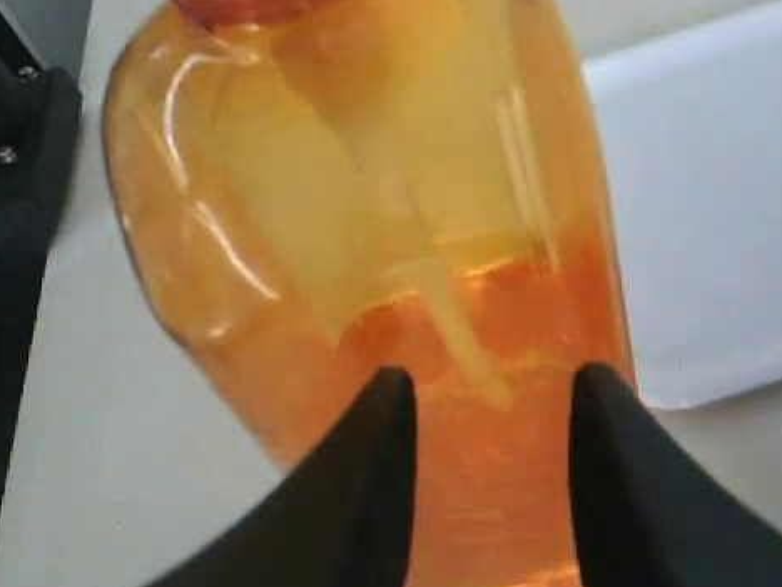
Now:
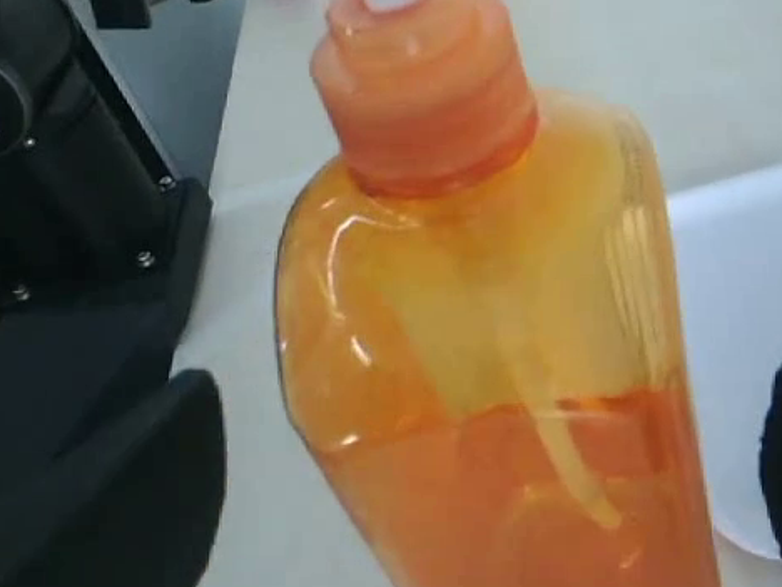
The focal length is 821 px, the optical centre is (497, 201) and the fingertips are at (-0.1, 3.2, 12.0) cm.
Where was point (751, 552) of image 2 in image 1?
[672, 409]
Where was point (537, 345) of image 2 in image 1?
[416, 202]
